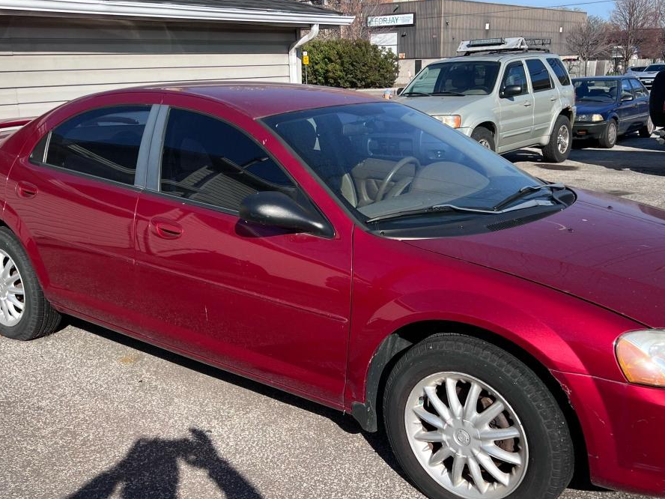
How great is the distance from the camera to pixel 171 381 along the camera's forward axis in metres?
4.05

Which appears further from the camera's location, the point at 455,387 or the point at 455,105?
the point at 455,105

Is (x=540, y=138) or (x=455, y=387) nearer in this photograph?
(x=455, y=387)

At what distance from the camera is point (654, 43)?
5776 centimetres

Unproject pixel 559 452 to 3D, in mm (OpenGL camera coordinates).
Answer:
(800, -716, -2542)

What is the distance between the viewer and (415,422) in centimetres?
287

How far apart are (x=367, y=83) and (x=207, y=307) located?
35.0 meters

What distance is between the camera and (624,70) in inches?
1771

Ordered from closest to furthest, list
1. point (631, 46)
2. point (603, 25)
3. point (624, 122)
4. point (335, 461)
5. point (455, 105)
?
1. point (335, 461)
2. point (455, 105)
3. point (624, 122)
4. point (631, 46)
5. point (603, 25)

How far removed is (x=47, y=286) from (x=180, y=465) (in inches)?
64.2

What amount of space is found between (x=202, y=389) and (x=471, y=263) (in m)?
1.89

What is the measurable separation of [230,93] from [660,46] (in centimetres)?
6173

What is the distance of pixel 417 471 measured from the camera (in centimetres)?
291

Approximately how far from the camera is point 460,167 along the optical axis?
12.3ft

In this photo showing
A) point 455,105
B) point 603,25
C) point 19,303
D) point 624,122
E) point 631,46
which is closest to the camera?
point 19,303

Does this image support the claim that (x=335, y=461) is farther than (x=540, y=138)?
No

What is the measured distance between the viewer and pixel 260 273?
10.4 feet

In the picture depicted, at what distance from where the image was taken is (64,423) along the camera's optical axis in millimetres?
3635

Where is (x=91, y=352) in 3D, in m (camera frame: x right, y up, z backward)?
(-1.52, -0.65, -4.48)

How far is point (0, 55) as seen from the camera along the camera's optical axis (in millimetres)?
7007

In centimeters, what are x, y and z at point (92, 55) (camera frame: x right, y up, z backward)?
(-265, 214, -774)

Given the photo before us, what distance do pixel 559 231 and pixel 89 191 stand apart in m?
2.46

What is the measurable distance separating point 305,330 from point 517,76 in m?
9.10
